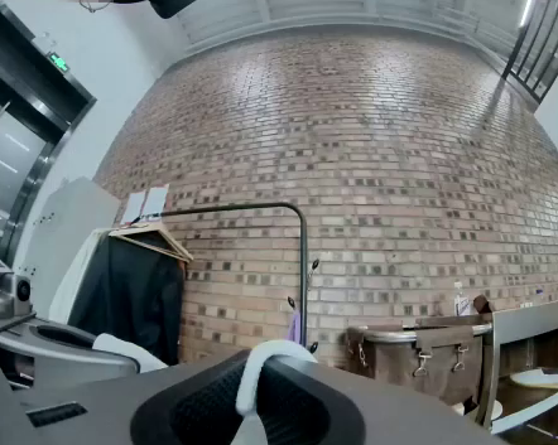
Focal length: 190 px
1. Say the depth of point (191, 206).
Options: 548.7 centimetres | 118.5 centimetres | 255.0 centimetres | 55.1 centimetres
118.5 centimetres
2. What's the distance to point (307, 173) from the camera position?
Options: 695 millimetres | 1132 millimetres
1132 millimetres
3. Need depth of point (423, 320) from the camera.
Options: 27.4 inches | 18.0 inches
27.4 inches
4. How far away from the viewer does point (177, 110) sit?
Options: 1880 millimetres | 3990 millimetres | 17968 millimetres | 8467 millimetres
1880 millimetres
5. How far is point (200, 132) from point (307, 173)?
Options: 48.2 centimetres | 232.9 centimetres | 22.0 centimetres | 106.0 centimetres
106.0 centimetres
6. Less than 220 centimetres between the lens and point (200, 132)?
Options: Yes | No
Yes
